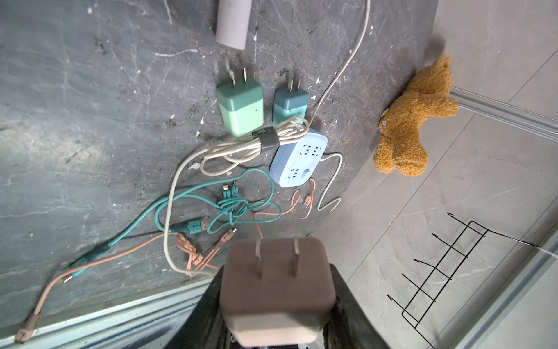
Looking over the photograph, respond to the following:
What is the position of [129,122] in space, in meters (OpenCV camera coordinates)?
(-0.120, -0.034, 0.158)

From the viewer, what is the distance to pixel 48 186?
14.5 cm

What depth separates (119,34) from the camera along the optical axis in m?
0.129

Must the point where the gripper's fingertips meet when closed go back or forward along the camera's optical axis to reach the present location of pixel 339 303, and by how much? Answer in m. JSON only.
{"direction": "back", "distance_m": 0.023}

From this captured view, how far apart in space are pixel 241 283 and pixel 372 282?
76.0cm

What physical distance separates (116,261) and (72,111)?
0.533ft

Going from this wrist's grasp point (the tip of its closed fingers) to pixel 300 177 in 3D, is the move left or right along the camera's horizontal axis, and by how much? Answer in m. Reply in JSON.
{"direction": "right", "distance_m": 0.040}

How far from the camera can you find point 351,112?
42.3 centimetres

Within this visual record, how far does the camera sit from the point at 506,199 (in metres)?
0.554

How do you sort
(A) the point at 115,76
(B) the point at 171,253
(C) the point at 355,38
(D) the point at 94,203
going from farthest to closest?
(C) the point at 355,38 > (B) the point at 171,253 > (D) the point at 94,203 > (A) the point at 115,76

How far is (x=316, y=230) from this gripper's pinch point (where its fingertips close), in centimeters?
69.6

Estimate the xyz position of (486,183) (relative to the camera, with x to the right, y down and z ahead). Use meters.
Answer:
(0.624, 0.048, 0.584)

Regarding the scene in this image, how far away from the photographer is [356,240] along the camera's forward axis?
0.726 m

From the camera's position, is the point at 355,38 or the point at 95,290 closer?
the point at 95,290

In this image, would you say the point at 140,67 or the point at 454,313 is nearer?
the point at 140,67

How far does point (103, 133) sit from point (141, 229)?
11.3 cm

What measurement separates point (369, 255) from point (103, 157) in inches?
30.34

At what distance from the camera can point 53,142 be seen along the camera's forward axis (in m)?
0.134

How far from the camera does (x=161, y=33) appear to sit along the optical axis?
0.143 metres

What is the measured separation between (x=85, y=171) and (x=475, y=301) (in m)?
0.865

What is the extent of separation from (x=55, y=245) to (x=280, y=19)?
0.931 feet

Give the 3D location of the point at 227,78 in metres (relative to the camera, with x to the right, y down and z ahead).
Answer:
(-0.051, -0.083, 0.194)

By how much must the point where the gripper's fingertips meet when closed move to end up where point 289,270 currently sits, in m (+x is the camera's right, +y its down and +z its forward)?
(0.004, -0.014, -0.021)

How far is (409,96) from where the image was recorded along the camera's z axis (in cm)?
52.1

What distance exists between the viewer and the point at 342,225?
76.1 centimetres

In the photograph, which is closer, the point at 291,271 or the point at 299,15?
the point at 291,271

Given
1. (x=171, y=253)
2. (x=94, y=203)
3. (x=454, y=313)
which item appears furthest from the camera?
(x=454, y=313)
